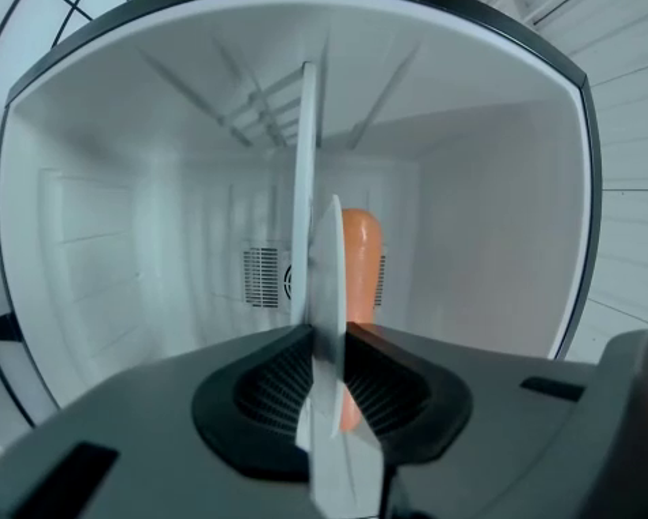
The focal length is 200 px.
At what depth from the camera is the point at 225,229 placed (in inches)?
10.13

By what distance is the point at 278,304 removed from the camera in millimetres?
286

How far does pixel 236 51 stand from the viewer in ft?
0.204

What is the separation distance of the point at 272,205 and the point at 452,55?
232 millimetres

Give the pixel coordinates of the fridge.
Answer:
[492,233]

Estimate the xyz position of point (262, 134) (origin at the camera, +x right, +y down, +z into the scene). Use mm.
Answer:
(-63, -122, 175)

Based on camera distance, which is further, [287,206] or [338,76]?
[287,206]

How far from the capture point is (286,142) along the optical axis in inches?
7.94

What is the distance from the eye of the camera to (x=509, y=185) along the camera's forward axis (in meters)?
0.111

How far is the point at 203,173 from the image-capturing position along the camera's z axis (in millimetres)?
235

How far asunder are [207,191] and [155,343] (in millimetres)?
240

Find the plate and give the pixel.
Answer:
[330, 274]

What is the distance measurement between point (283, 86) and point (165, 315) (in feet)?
1.121

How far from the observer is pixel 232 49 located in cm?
6.1

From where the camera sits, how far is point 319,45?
0.202 feet

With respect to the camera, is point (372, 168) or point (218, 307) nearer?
point (372, 168)

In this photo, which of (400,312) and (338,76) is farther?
(400,312)

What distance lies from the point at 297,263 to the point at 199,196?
0.221 meters

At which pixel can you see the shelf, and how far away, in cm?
(306, 151), 9.7 cm

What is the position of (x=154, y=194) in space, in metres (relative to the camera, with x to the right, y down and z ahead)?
(-0.239, -0.083, 0.231)
